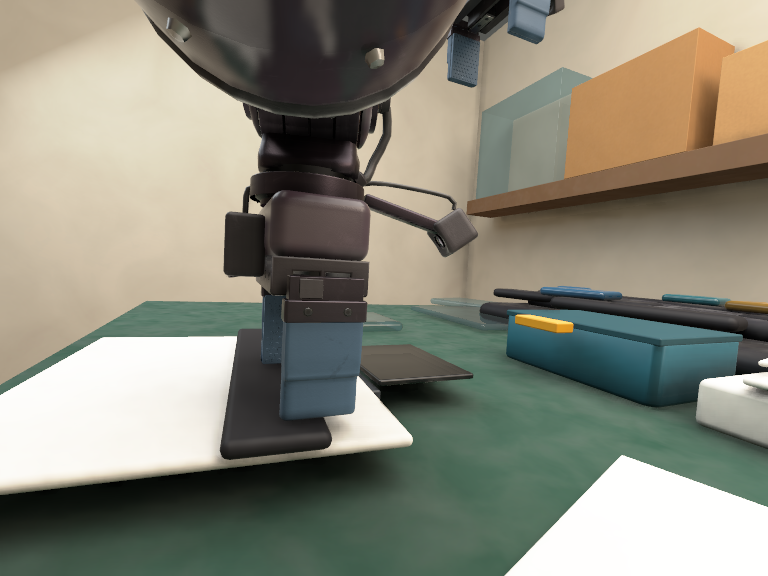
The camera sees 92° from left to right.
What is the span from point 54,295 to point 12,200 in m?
0.379

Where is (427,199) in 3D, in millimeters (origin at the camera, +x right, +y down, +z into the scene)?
(246, -501, 2100)

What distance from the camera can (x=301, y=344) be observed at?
0.180m

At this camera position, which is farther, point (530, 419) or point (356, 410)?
point (530, 419)

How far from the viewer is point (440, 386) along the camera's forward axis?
37.1 cm

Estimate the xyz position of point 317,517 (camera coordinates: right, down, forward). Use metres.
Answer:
(-0.030, 0.105, 0.170)

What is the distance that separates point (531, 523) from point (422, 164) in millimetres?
2063

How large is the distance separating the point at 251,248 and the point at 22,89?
188.2cm

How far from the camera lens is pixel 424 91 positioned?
6.696ft

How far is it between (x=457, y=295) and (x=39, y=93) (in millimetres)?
2085

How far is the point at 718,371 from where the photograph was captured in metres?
0.376

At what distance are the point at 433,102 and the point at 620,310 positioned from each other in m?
1.808

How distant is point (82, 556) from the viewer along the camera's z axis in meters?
0.141

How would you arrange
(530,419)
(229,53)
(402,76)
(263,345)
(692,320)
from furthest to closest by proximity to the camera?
(692,320), (530,419), (263,345), (402,76), (229,53)

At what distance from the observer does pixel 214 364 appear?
29.8cm

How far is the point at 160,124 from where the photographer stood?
61.79 inches

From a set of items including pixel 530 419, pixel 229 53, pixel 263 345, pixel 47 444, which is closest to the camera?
pixel 229 53

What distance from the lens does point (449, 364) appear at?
34.9 cm

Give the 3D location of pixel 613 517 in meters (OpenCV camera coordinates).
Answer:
(0.110, 0.110, 0.178)

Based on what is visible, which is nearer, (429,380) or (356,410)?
(356,410)

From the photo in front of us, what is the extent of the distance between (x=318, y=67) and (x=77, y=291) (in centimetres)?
185.6

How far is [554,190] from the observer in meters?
1.422

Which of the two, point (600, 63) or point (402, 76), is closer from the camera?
point (402, 76)
